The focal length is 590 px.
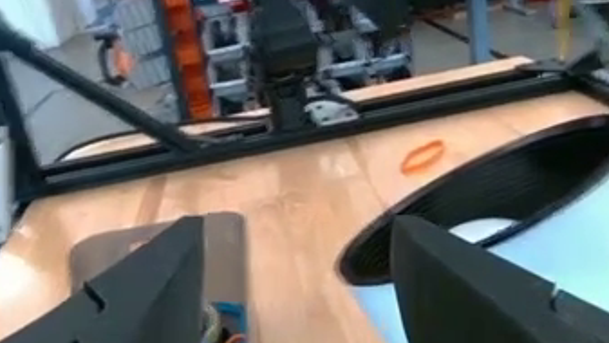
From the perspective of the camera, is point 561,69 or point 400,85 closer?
point 561,69

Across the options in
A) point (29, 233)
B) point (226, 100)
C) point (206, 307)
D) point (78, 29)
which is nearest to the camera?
point (206, 307)

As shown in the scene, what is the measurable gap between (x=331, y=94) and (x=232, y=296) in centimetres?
40.7

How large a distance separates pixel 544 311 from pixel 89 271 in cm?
41.6

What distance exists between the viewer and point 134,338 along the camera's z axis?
0.202 feet

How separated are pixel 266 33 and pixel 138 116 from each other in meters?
0.197

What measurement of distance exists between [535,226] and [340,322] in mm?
290

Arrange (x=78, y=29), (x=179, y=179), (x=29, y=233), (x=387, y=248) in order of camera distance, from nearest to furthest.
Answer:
(x=387, y=248) < (x=29, y=233) < (x=179, y=179) < (x=78, y=29)

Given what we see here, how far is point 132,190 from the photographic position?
717 millimetres

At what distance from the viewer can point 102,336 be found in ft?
0.199

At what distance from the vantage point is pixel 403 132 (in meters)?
0.744

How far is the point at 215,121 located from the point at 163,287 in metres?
0.838

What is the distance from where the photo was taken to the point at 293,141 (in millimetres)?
758

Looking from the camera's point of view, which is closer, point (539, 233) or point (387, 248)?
point (539, 233)

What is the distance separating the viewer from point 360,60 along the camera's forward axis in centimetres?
240.9

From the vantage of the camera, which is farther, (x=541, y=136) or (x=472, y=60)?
(x=472, y=60)

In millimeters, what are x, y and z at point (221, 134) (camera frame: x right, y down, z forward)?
(-117, -52, 797)

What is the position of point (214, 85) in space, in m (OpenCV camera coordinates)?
(-0.403, -0.379, 2.525)

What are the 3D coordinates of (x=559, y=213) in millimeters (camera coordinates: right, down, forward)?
(67, 11, 164)

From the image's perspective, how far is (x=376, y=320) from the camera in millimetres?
193

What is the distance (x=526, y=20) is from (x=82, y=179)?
3720 mm

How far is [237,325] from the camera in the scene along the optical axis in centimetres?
43.6

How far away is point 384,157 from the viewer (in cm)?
68.8
